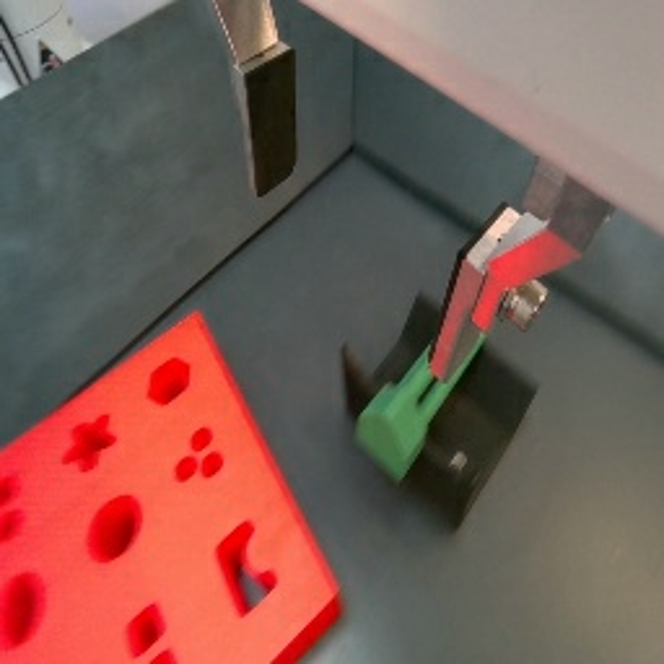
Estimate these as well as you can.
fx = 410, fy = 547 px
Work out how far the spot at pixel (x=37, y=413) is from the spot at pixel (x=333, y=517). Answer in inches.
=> 11.8 inches
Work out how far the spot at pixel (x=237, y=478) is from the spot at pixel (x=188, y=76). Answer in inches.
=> 13.6 inches
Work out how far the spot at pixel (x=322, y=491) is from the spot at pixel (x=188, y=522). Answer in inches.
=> 4.3 inches
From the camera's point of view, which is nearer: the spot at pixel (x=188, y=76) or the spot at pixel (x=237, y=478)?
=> the spot at pixel (x=237, y=478)
